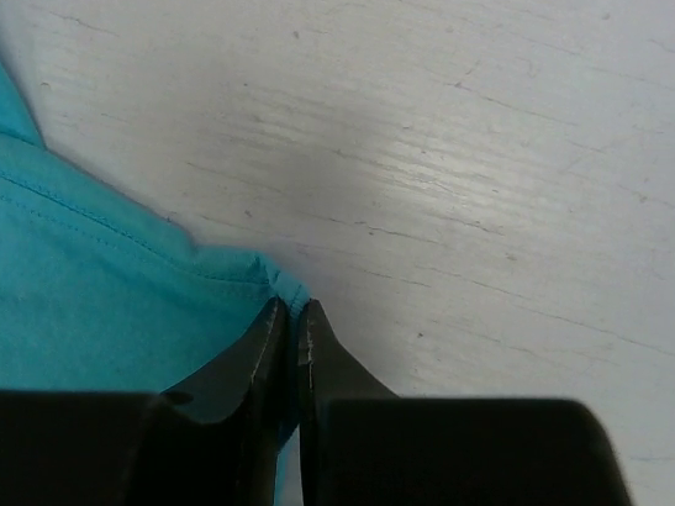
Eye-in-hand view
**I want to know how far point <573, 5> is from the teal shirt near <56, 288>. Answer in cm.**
17.9cm

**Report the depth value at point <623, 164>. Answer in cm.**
15.0cm

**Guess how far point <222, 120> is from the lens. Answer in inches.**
5.7in

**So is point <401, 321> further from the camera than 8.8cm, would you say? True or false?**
true

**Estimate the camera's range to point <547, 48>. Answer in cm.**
14.4cm

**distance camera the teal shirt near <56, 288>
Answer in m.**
0.150m

